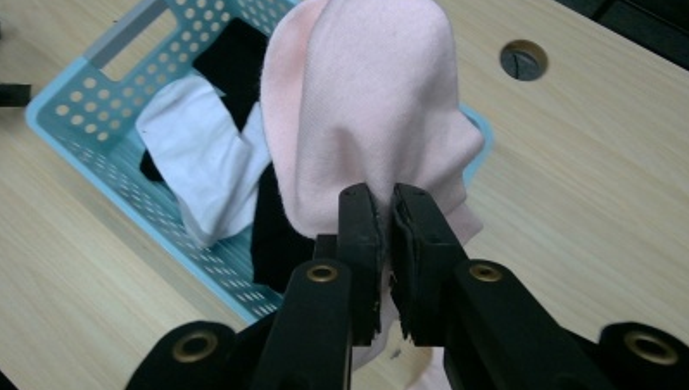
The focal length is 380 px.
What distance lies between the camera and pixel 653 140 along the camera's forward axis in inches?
13.71

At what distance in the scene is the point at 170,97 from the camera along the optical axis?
0.357 m

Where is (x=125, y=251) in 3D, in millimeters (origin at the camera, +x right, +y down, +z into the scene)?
(-195, 50, 335)

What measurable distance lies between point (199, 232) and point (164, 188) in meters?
0.080

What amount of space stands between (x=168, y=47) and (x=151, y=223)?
0.585ft

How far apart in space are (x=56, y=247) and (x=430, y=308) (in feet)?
1.253

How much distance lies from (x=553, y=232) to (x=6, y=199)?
0.502 metres

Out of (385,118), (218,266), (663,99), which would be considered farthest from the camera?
(663,99)

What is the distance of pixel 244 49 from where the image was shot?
0.376 m

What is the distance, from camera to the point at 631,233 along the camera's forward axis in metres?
0.327

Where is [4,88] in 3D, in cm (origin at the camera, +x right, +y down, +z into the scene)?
(-31.6, -9.9, 34.9)

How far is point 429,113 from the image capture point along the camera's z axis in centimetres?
11.0

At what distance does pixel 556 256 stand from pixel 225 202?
0.286m

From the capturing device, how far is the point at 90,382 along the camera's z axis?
308 millimetres

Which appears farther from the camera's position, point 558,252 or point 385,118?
point 558,252

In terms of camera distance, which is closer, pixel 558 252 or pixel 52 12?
pixel 558 252

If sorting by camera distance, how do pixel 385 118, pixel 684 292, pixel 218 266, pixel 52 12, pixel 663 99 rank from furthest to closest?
pixel 52 12
pixel 663 99
pixel 684 292
pixel 218 266
pixel 385 118

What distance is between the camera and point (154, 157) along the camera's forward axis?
0.340 m

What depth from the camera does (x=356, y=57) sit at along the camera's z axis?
9.7 cm

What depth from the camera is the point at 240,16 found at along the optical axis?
37.9cm

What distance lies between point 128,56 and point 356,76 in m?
0.398

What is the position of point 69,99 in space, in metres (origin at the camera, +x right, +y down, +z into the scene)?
(-0.218, -0.076, 0.298)
